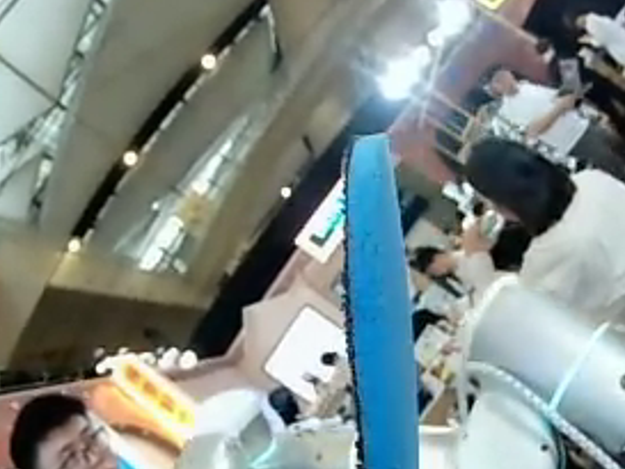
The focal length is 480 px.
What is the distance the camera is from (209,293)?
7.502m

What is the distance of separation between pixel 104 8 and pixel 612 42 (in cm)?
509.4

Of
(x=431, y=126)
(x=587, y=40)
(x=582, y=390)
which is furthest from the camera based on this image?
(x=431, y=126)

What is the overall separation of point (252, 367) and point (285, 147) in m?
3.209

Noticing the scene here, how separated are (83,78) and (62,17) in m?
0.789

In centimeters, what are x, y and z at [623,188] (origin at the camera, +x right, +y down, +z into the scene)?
(82.3, -15.0, 110.2)

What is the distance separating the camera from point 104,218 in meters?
5.776

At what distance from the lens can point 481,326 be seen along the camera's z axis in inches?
15.66

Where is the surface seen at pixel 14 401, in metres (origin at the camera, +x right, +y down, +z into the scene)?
(-2.706, 1.308, 3.495)

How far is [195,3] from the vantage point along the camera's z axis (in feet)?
17.332

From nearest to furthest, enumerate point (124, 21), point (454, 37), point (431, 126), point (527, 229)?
point (527, 229) → point (124, 21) → point (454, 37) → point (431, 126)

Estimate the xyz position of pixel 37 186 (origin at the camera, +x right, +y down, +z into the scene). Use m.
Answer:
(-3.184, -0.648, 4.909)

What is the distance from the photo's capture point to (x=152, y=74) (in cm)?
544.3

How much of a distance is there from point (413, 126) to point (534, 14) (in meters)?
2.275

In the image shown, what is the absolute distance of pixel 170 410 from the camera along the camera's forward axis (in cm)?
488.3

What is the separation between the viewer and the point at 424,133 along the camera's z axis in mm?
6413

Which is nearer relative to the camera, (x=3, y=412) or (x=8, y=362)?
(x=3, y=412)

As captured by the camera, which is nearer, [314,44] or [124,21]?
[124,21]

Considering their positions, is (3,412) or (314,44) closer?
(3,412)

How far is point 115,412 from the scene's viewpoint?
4.502 metres

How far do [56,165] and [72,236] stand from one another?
980 millimetres

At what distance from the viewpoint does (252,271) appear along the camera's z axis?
24.141ft

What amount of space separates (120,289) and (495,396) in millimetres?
6537
